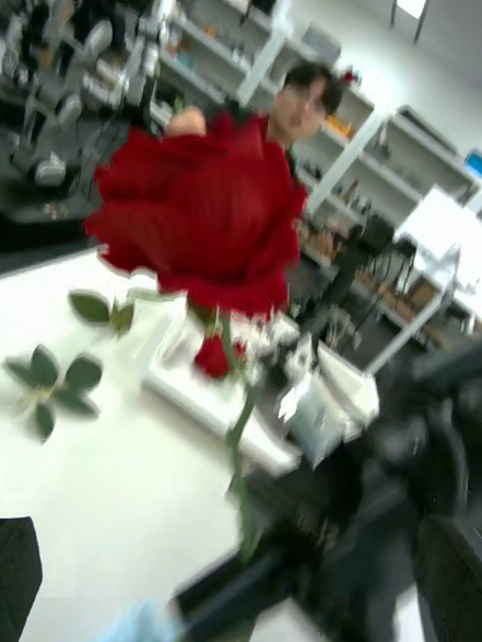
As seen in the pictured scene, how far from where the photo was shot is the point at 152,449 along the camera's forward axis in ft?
1.69

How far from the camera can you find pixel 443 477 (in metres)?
0.23

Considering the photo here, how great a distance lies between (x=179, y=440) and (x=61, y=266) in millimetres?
361

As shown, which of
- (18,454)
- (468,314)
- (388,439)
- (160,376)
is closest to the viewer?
(388,439)

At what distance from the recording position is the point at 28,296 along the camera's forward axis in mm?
597

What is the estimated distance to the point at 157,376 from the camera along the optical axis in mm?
568

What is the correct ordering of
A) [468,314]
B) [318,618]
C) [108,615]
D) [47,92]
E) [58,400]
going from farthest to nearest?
[468,314] → [47,92] → [58,400] → [108,615] → [318,618]

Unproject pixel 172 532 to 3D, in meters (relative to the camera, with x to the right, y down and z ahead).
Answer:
(-0.072, 0.220, 0.443)

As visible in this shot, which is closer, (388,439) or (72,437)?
(388,439)

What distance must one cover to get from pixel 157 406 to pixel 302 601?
405 mm

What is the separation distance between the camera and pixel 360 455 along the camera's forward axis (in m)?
0.24

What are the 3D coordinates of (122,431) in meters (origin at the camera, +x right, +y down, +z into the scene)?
(-0.141, 0.132, 0.508)

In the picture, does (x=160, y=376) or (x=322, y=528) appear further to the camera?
(x=160, y=376)

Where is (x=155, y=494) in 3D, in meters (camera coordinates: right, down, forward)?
(-0.093, 0.190, 0.467)

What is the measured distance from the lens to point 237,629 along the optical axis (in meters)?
0.22

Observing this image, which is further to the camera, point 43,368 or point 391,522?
point 43,368

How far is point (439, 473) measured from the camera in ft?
0.75

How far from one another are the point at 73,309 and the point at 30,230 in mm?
1596

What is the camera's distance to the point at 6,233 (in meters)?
1.88

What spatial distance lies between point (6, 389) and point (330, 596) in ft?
1.30

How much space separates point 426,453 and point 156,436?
374 millimetres

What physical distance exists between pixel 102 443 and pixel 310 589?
1.101 ft

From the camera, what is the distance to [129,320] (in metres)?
0.68
